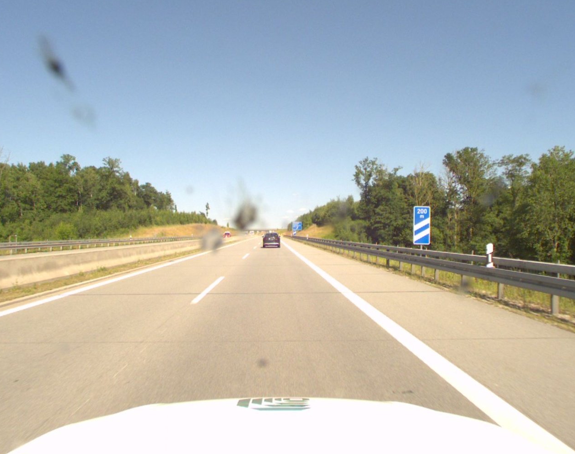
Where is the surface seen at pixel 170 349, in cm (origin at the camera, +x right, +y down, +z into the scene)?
(-157, 160, 579)

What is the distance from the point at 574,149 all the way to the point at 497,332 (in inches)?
2984

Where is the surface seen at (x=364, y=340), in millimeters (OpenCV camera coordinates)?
(1064, 1583, 6329)

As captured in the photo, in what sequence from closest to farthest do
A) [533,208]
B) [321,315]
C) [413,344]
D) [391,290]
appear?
[413,344], [321,315], [391,290], [533,208]

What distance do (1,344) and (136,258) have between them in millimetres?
17050

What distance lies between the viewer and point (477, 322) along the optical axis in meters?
7.53

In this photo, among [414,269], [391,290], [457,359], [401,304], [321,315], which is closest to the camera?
[457,359]

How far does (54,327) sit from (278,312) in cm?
391

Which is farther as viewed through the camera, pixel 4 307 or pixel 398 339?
pixel 4 307

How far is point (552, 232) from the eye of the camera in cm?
6771

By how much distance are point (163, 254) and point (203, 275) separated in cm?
1308

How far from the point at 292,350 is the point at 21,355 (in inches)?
137

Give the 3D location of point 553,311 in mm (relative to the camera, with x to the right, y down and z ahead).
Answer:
(4937, 1555, 8515)

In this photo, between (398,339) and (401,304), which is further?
(401,304)

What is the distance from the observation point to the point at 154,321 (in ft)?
25.2

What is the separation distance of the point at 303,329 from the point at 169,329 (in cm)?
216

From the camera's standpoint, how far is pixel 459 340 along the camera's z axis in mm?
6265

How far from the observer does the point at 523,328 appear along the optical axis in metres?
7.16

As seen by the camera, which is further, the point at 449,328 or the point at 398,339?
the point at 449,328

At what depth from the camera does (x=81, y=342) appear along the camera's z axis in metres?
6.22

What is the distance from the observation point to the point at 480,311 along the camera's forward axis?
859 centimetres

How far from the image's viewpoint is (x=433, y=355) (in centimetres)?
549

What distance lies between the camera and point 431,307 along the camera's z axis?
894cm
